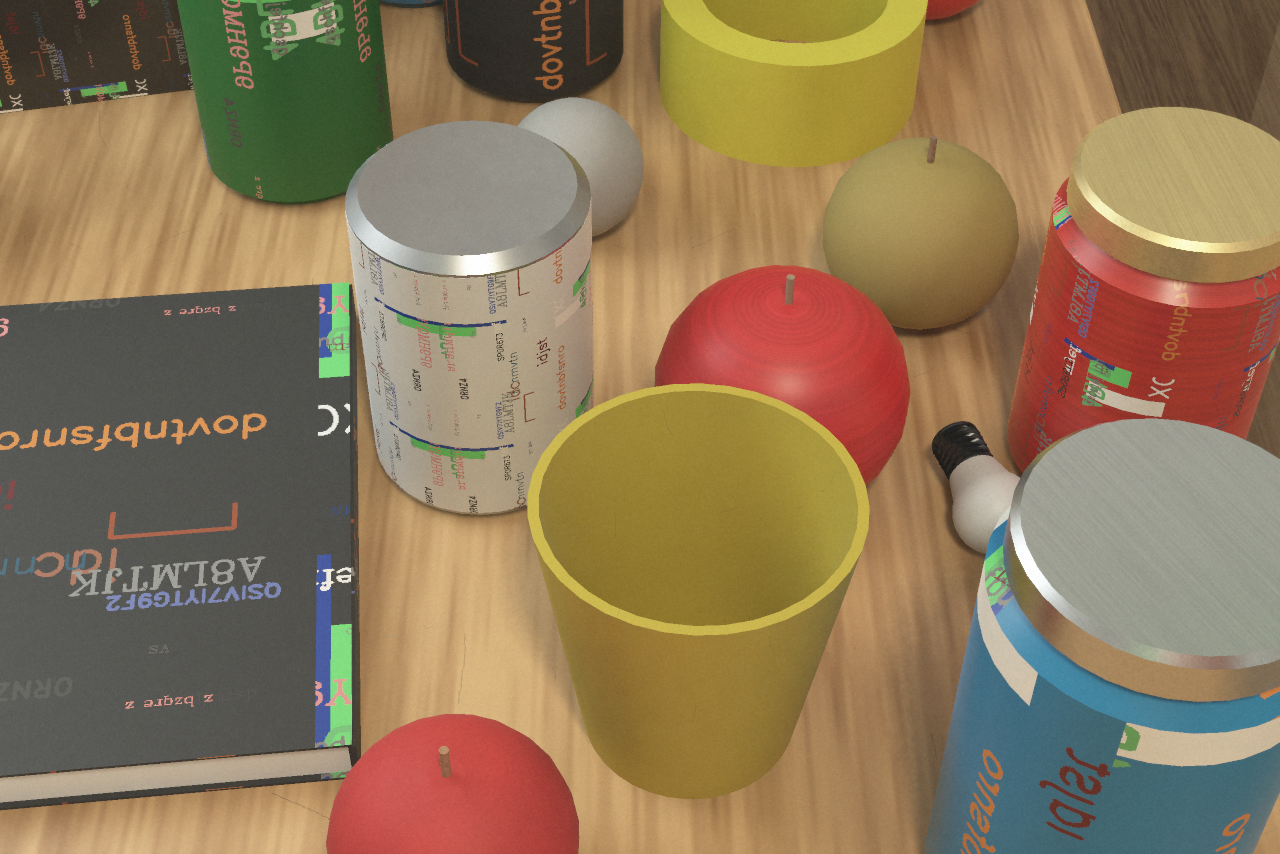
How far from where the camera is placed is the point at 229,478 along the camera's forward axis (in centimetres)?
60.2

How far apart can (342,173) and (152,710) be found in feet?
0.844

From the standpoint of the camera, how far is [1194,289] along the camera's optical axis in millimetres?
538

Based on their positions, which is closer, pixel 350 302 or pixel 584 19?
pixel 350 302

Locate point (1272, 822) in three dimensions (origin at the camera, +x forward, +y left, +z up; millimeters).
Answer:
(532, -181, -113)

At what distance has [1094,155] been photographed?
0.556 metres

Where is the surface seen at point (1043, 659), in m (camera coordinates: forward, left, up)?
(0.411, -0.089, -0.051)

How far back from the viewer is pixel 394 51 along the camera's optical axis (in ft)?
2.639

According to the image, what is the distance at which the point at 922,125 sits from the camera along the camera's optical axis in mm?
769

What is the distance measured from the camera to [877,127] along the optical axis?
74.9 cm

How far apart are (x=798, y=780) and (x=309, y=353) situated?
0.753ft

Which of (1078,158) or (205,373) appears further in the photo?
(205,373)

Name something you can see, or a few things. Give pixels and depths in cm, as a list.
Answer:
- cup (695, 552): 55.8 cm
- jar (1155, 280): 54.0 cm

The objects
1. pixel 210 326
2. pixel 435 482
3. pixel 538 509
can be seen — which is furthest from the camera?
pixel 210 326

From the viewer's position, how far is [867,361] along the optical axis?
1.871 feet

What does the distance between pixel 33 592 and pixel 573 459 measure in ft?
0.586

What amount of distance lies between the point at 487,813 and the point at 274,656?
0.115 meters

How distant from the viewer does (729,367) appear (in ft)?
1.858
